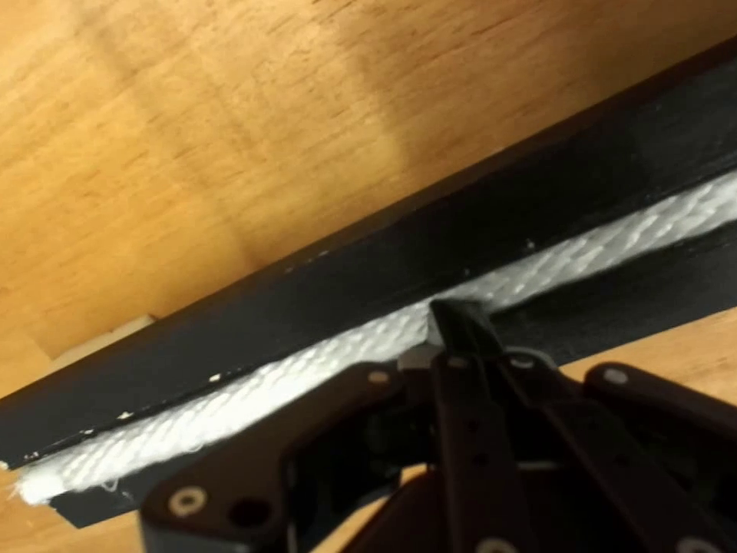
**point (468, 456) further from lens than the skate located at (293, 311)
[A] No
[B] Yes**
[A] No

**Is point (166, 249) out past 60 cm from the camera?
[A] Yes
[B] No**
[B] No

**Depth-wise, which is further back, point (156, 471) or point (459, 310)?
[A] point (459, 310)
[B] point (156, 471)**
[B] point (156, 471)

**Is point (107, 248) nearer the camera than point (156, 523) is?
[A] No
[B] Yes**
[A] No

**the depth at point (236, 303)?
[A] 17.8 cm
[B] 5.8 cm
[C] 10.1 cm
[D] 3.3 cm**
[A] 17.8 cm

